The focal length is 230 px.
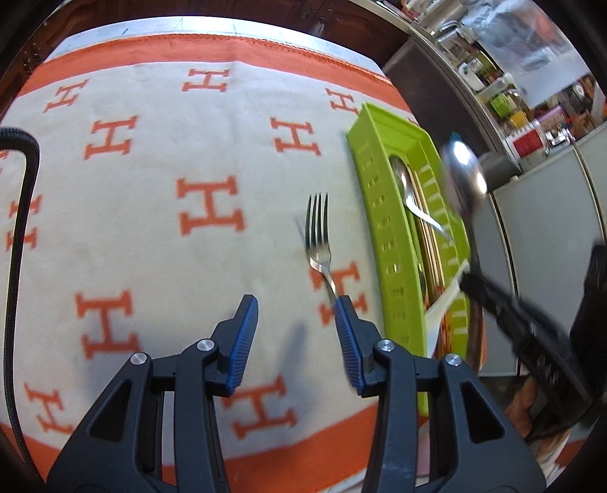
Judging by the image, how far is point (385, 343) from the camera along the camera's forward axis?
7.8 cm

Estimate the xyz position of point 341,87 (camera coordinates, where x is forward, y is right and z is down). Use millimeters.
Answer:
(287, 65, -223)

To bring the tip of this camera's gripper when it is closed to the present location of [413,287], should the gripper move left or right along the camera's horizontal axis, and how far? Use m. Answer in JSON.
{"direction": "right", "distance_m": 0.089}

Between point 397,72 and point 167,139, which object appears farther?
point 397,72

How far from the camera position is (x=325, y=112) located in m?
0.248

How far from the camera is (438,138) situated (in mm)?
629

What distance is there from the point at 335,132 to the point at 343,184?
71mm

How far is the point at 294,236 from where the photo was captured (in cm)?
18.0

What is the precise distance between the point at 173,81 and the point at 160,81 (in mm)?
15

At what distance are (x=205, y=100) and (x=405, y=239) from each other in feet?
0.723

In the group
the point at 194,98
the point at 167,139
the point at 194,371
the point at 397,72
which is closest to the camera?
the point at 194,371

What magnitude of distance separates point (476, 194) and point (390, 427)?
0.161 meters

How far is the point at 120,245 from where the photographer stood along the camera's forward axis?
4.90 inches

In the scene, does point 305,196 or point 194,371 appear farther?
point 305,196

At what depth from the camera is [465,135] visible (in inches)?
20.92

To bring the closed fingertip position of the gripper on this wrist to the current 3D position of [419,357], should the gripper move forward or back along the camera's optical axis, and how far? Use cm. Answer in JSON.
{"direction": "back", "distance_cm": 5.7}

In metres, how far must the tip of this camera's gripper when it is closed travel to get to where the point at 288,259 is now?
0.047

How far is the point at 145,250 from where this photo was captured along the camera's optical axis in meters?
0.132

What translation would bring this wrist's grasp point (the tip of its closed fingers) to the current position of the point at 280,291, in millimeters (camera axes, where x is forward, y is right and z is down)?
(32, -12, 3)

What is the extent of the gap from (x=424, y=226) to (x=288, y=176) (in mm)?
170

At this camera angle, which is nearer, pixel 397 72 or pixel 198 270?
pixel 198 270

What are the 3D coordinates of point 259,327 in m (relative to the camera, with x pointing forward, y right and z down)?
(0.148, -0.025, 0.060)

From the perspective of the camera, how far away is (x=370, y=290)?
7.67 inches

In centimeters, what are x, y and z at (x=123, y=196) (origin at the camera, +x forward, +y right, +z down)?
(13.3, -12.6, -3.1)

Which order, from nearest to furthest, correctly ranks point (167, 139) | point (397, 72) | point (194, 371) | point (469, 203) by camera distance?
point (194, 371) → point (469, 203) → point (167, 139) → point (397, 72)

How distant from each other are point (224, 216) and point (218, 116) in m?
0.101

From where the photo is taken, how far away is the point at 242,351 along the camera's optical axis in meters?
0.084
